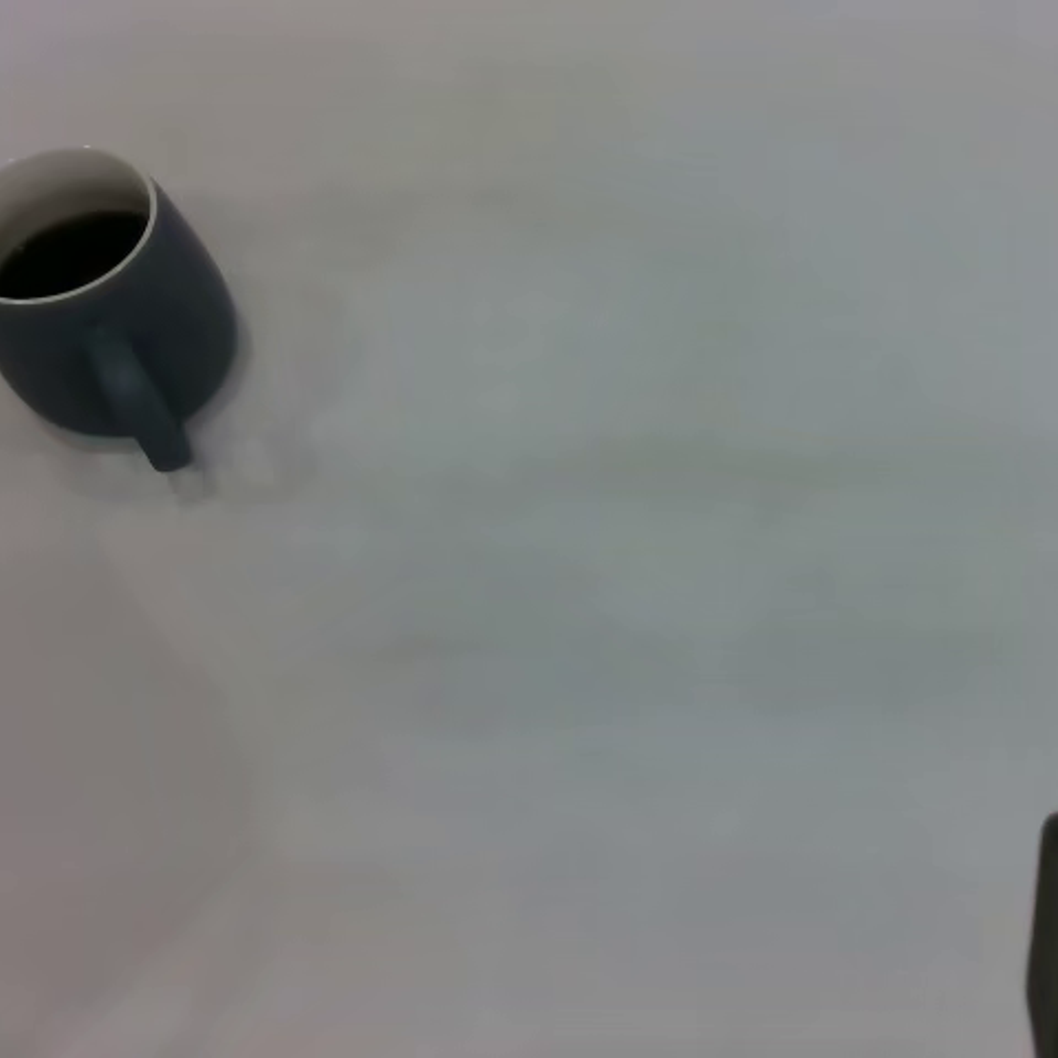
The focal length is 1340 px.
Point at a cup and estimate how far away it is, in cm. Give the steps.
Position in the image: (111, 303)
Edge pixels: (113, 157), (113, 435)
Apparent span = 435 − 157 = 278 px
Physical span ≈ 10.7 cm
Distance from the camera = focal length × physical span ÷ apparent span = 1340 × 10.7 ÷ 278 = 51.6 cm
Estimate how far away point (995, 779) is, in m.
0.483
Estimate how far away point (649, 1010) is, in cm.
44.3
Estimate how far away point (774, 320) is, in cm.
58.4
